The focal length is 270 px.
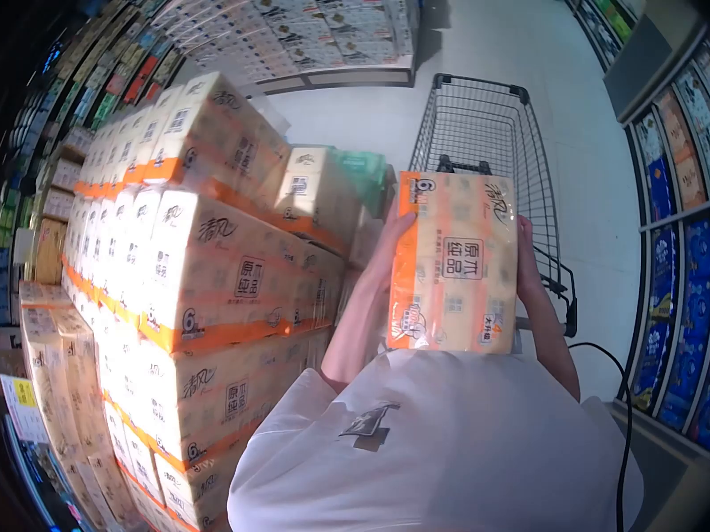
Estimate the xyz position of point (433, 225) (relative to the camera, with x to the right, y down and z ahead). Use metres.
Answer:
(0.122, -0.063, 0.406)

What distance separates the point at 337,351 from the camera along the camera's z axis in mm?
445

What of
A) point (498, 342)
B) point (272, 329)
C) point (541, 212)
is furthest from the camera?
point (541, 212)

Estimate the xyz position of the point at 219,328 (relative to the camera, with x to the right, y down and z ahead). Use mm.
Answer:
(-195, 89, 350)

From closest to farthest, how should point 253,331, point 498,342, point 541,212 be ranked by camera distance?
point 498,342
point 253,331
point 541,212

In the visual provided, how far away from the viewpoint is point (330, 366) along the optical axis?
438mm

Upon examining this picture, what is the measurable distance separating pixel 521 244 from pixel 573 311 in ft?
0.896

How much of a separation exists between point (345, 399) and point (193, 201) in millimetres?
330

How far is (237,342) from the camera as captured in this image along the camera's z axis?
40.4cm

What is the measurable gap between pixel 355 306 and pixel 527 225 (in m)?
0.335

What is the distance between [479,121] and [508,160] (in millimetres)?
212

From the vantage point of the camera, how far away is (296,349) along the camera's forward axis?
59.2 cm

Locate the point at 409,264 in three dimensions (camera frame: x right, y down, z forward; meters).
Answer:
(0.083, -0.002, 0.412)

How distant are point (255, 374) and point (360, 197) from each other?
1.920 feet

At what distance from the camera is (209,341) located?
33.3 cm

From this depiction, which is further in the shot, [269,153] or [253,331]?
[269,153]

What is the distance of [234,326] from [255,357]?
95 millimetres

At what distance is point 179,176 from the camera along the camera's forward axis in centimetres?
31.4

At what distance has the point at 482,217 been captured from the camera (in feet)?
1.268

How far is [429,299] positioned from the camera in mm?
399

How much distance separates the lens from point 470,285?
38.3 cm

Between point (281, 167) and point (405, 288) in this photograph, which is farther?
point (281, 167)

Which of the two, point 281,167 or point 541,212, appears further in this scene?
point 541,212
